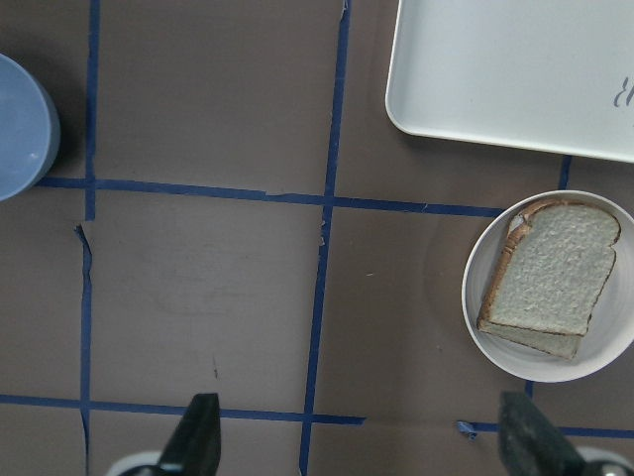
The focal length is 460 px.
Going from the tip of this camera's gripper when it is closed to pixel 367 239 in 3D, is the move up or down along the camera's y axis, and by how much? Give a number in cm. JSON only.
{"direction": "up", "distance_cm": 5.8}

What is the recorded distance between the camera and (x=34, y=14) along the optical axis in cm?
43.8

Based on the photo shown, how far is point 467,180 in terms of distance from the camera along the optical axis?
472 mm

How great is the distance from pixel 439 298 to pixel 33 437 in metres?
0.465

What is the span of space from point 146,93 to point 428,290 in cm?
34.9

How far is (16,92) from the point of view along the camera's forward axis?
437 millimetres

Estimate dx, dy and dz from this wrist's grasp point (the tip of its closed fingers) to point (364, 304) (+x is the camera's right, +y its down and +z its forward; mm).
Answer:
(35, 11, 327)

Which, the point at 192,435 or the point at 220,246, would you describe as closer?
the point at 192,435

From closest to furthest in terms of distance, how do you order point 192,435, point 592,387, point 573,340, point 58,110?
1. point 192,435
2. point 58,110
3. point 573,340
4. point 592,387

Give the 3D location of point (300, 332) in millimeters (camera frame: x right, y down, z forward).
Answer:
(-20, 99, 489)

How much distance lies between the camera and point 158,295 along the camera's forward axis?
1.571ft

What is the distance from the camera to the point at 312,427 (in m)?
0.505

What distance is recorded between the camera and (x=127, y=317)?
481mm

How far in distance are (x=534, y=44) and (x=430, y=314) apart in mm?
292

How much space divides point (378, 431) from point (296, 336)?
0.468 feet

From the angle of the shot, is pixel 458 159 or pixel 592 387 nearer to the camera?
pixel 458 159

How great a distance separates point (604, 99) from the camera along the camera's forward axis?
0.463 metres

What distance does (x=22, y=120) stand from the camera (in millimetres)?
445

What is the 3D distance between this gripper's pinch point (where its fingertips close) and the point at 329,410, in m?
0.366

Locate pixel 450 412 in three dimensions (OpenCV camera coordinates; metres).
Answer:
(0.144, 0.190, 0.508)

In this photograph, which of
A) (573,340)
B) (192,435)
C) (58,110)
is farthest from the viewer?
(573,340)

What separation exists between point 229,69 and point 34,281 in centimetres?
29.4

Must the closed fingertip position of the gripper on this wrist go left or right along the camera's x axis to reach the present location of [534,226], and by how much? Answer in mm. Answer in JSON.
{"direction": "right", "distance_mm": 188}

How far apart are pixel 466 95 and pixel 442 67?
0.036m

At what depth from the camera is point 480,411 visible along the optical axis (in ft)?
1.669

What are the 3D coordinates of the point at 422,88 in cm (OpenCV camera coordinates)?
(10.2, -15.0, 45.5)

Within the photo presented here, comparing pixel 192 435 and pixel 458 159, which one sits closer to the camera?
pixel 192 435
